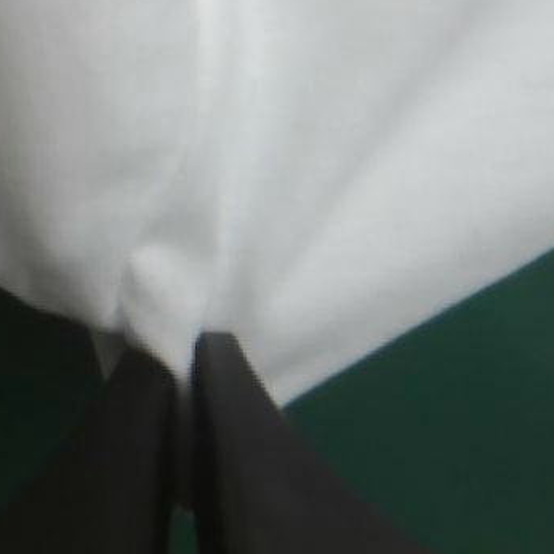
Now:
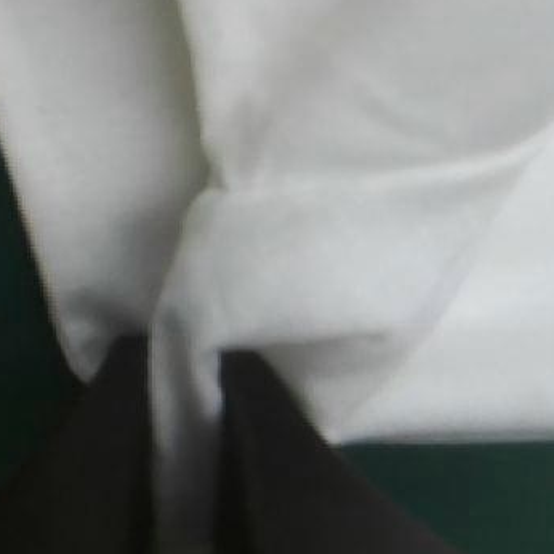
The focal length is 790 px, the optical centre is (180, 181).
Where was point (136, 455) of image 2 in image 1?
on the gripper
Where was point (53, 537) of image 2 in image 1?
on the gripper
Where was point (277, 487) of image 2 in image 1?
on the gripper
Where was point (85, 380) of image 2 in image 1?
on the gripper
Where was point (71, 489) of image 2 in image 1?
on the gripper
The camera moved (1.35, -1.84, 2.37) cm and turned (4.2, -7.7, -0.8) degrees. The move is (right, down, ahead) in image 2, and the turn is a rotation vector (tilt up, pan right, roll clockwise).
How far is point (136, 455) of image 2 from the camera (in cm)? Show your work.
Match in image 1: it moves with the camera, so can't triangulate
Estimated depth ≈ 8.8 cm
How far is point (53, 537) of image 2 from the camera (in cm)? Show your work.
Match in image 1: it moves with the camera, so can't triangulate
Estimated depth ≈ 6.8 cm
